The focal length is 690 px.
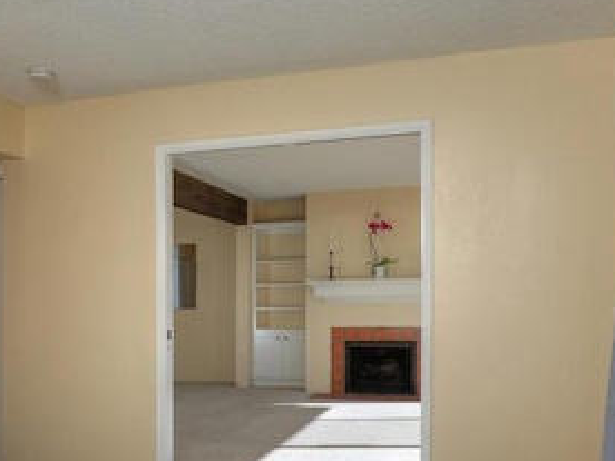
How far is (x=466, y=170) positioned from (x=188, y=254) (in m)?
6.54

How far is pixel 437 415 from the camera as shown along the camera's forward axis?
11.9 ft

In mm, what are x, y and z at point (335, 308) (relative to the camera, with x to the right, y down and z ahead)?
(330, 988, 8471)

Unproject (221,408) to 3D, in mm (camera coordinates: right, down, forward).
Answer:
(-920, 1903, 7076)

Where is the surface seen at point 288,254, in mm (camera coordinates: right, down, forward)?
(-272, 358, 9257)

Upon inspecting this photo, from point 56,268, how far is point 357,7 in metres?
2.46

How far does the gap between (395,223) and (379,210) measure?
10.1 inches

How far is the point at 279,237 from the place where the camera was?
30.6 feet

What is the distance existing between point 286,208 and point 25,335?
5.31 m

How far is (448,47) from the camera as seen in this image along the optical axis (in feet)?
12.2

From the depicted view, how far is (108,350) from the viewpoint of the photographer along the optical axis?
4161 mm

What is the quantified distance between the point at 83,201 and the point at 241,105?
118 cm

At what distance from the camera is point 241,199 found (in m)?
9.03

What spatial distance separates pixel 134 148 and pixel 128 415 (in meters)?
1.65

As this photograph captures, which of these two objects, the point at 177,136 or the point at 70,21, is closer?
the point at 70,21

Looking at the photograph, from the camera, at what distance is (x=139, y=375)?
4094 millimetres

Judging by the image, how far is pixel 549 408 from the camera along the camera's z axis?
3527mm

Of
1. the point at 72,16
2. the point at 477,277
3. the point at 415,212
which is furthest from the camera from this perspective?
the point at 415,212

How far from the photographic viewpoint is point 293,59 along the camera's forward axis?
3800 millimetres

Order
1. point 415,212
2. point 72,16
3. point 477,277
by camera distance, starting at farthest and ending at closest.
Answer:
point 415,212, point 477,277, point 72,16

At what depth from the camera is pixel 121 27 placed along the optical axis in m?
3.29

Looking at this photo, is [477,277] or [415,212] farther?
[415,212]

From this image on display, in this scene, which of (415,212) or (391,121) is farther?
(415,212)
